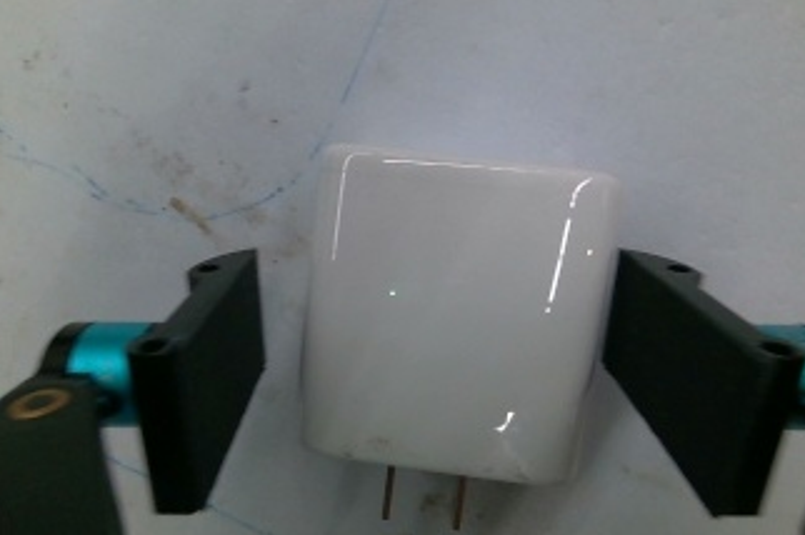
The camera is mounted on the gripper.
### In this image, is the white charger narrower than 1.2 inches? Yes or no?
no

